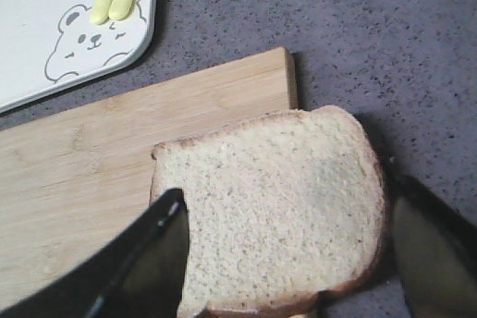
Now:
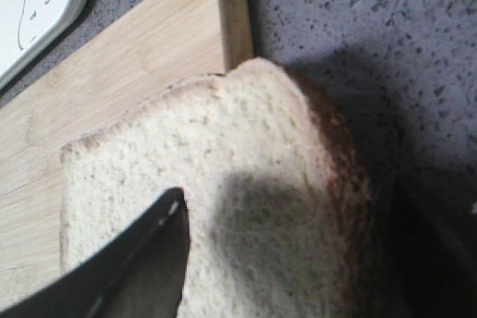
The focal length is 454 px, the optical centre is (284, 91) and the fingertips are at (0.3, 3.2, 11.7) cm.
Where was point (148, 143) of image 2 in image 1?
[245, 144]
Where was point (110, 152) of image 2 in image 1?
[208, 148]
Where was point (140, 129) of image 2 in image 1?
[237, 136]
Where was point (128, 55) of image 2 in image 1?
[203, 96]
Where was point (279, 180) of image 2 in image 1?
[343, 164]
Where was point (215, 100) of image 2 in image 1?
[300, 123]
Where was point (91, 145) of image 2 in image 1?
[187, 145]
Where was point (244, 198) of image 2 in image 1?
[320, 172]
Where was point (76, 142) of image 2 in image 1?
[171, 142]
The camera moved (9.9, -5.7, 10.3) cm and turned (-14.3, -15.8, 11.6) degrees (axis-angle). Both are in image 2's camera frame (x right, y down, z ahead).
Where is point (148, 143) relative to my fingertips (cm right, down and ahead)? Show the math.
Same point in image 1: (245, 144)
Lens distortion: small
Without the rotation = (245, 144) rotated by (14.3, 15.8, -11.6) degrees = (371, 24)
Disparity in x = 371 − 148 = 223 px
Pixels from centre = 371 − 284 = 87 px
Depth = (focal length × move right − pixels from centre × move ahead) / disparity = (454 × 9.9 − 87 × 10.3) / 223 = (4494.6 − 896.1) / 223 = 3598.5 / 223 = 16.1 cm
Right of the camera = (x − centre x) × depth / focal length = (148 − 284) × 16.1 / 454 = -4.8 cm
Down from the camera = (y − centre y) × depth / focal length = (143 − 91) × 16.1 / 454 = 1.8 cm
Offset = (right, down, depth) − fingertips = (-4.8, 1.8, 16.1) − (0.3, 3.2, 11.7) = (-5.1, -1.4, 4.4) cm
Would closing now pinch that exact spot? no
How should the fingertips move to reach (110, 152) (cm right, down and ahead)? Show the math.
Same point in image 1: (208, 148)
Lens distortion: small
Without the rotation = (208, 148) rotated by (14.3, 15.8, -11.6) degrees = (335, 35)
Disparity in x = 335 − 110 = 225 px
Pixels from centre = 335 − 284 = 51 px
Depth = (focal length × move right − pixels from centre × move ahead) / disparity = (454 × 9.9 − 51 × 10.3) / 225 = (4494.6 − 525.3) / 225 = 3969.3 / 225 = 17.6 cm
Right of the camera = (x − centre x) × depth / focal length = (110 − 284) × 17.6 / 454 = -6.7 cm
Down from the camera = (y − centre y) × depth / focal length = (152 − 91) × 17.6 / 454 = 2.4 cm
Offset = (right, down, depth) − fingertips = (-6.7, 2.4, 17.6) − (0.3, 3.2, 11.7) = (-7.0, -0.8, 5.9) cm
Would closing now pinch that exact spot? no
